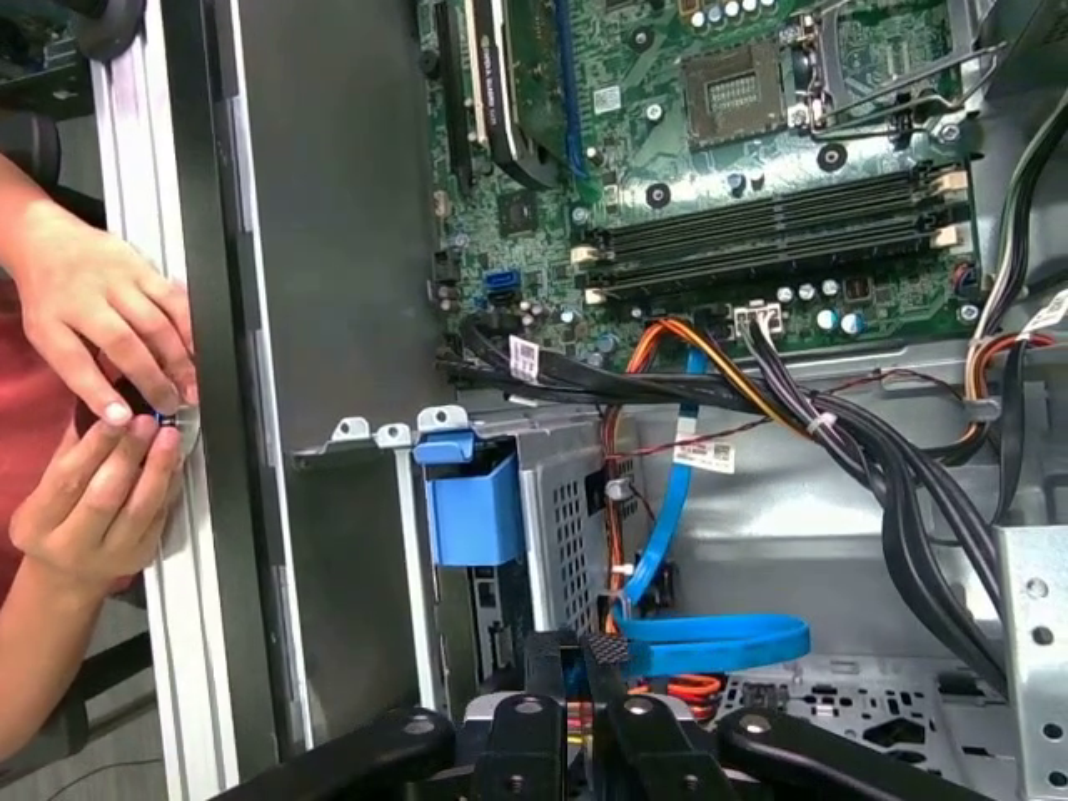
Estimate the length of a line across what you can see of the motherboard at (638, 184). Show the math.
Physical span ~ 24.5 cm
Edge pixels: (436, 184), (968, 184)
Span in the image = 968 - 436 = 532 px
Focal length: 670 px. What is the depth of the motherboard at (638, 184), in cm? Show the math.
Depth = focal length * physical span / span in the image = 670 * 24.5 / 532 = 30.9 cm
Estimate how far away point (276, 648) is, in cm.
21.1
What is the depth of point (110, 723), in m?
1.21
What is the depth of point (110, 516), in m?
0.41
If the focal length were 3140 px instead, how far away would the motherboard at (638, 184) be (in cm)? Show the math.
Depth = focal length * physical span / span in the image = 3140 * 24.5 / 532 = 144.6 cm
